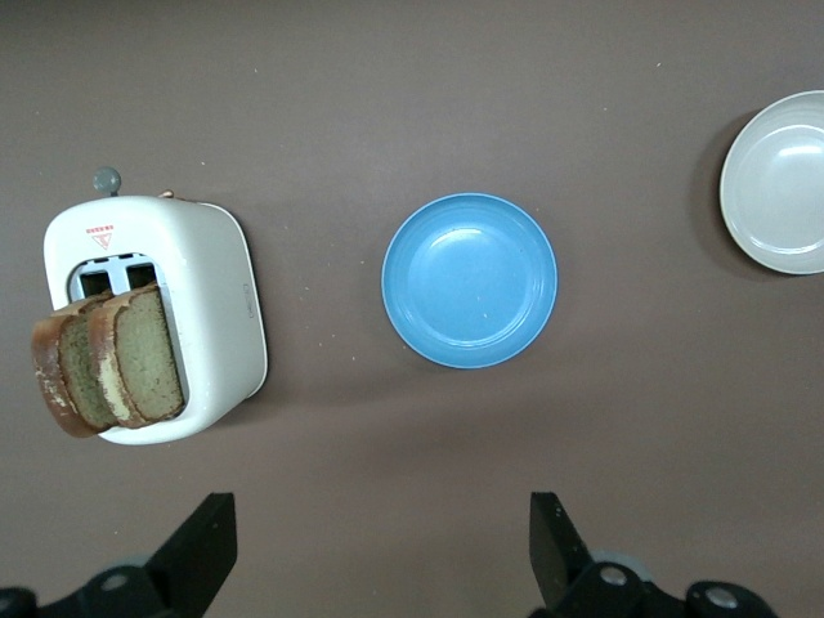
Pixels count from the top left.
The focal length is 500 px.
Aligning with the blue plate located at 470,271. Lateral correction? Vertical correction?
Correction is 7.2 cm right and 7.6 cm up.
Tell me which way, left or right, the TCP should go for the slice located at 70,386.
For the slice located at 70,386, it's left.
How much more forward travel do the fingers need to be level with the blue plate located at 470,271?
42.1 cm more.
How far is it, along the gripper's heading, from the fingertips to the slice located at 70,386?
20.5 cm or so.
